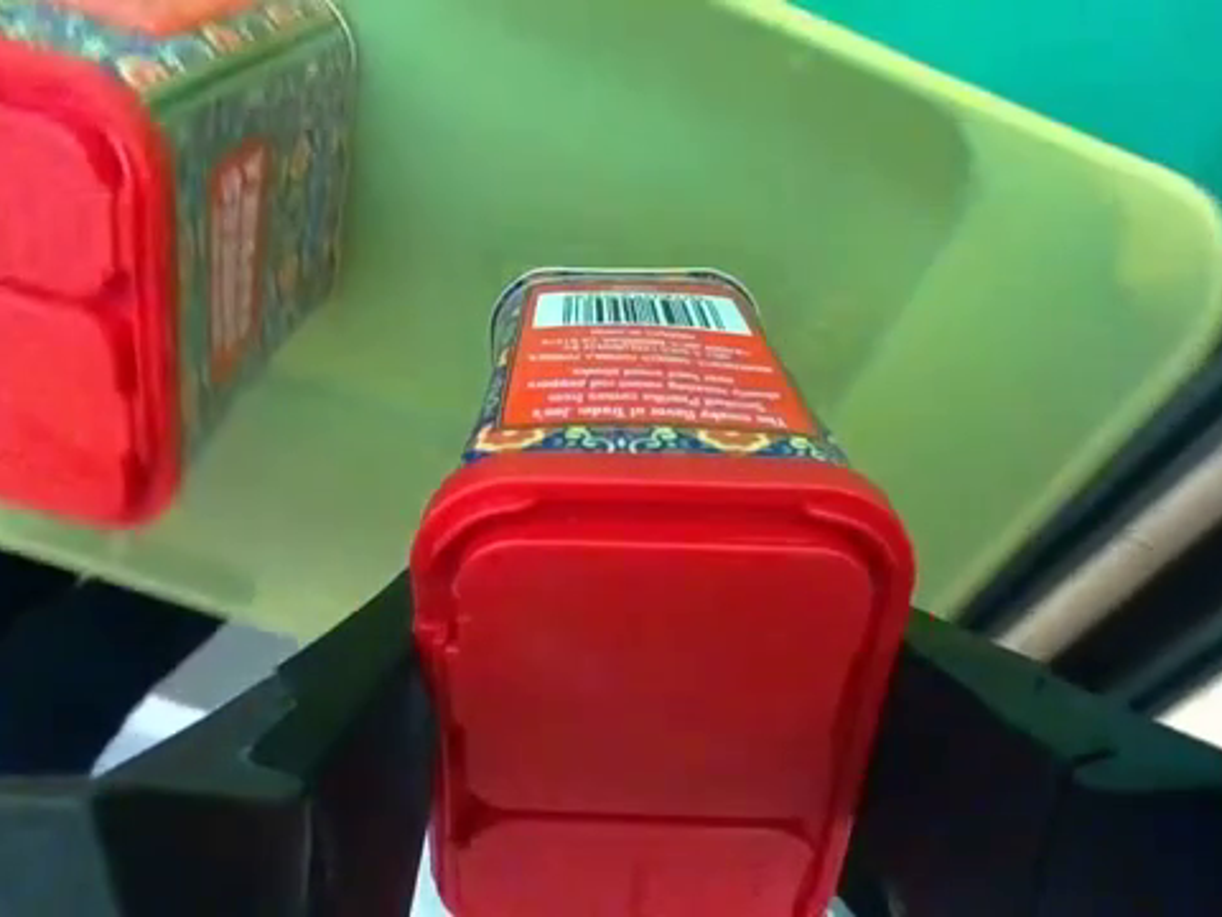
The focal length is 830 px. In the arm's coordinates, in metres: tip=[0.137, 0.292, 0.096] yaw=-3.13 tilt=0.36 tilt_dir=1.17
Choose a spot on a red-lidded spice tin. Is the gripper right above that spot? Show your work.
Red-lidded spice tin: at (658, 666)
Where the gripper would land: (631, 604)
Error right in the image ≈ 0.003 m
Error up in the image ≈ 0.019 m (as if seen from straight overhead; perspective puts the point's pixel below the landing spot)
Image right, in the arm's axes = (cos(yaw), sin(yaw)) = (cos(-3.13), sin(-3.13)) = (-1.000, -0.012)
Image up, in the arm's axes = (-sin(yaw), cos(yaw)) = (0.012, -1.000)
Move = error right * image right + error up * image up = 0.003 * (-1.000, -0.012) + 0.019 * (0.012, -1.000) = (-0.003, -0.019) m
Goal = tip + move = (0.137, 0.292) + (-0.003, -0.019) = (0.134, 0.273) m
Length of the move = sqrt((-0.003)^2 + (-0.019)^2) = 0.019 m
Lined up (within 0.02 m)? 0.019 < 0.02, so yes
